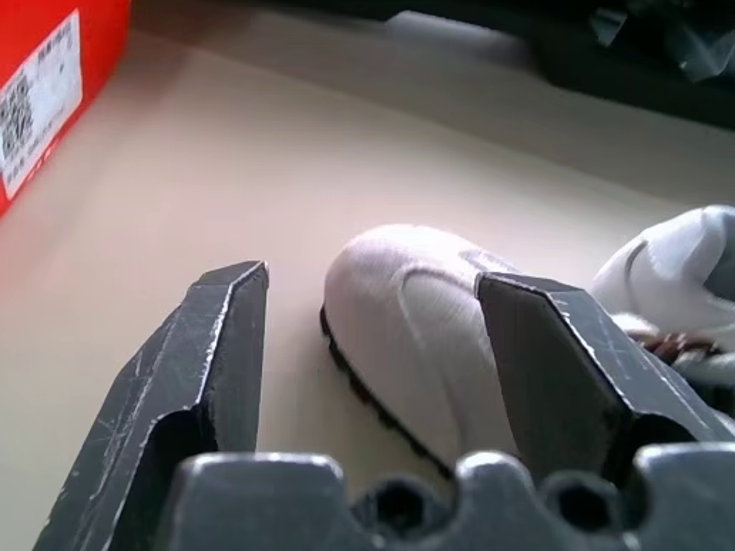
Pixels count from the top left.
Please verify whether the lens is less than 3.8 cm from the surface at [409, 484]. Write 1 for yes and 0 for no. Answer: 0
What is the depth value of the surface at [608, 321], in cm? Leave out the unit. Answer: 8.0
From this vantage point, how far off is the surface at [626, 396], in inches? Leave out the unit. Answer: 2.6
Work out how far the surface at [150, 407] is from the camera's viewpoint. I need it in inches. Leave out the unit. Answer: 2.4
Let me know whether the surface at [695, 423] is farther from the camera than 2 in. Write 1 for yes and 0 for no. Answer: 1
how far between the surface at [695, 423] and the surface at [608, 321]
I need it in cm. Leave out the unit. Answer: 1.8
